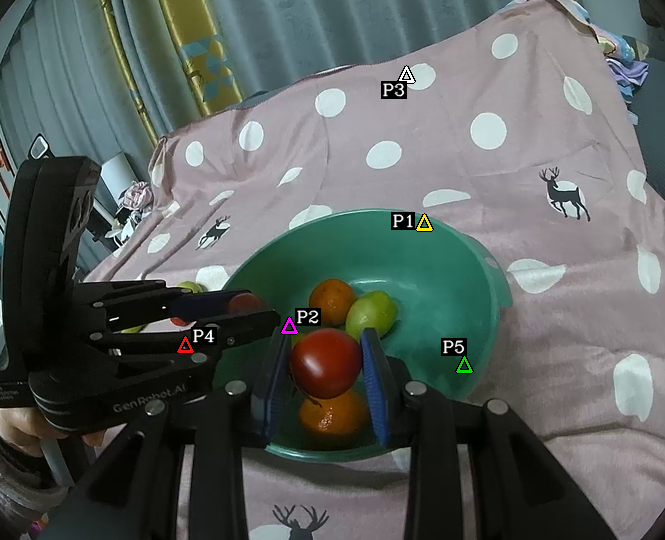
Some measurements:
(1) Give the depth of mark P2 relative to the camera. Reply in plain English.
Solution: The camera sees mark P2 at a depth of 26.0 centimetres.
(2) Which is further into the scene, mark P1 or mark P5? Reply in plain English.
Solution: Looking at mark P1 and mark P5, the one further back is mark P1.
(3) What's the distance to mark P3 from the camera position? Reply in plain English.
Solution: From where the picture was taken, mark P3 is about 44.2 centimetres away.
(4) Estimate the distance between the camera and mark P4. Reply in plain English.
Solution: The camera depth at mark P4 is 11.1 centimetres.
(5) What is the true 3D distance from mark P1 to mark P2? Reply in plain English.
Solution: The direct distance between mark P1 and mark P2 works out to 15.5 centimetres.
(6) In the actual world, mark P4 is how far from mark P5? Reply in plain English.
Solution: As the crow flies, mark P4 to mark P5 is 18.0 centimetres.
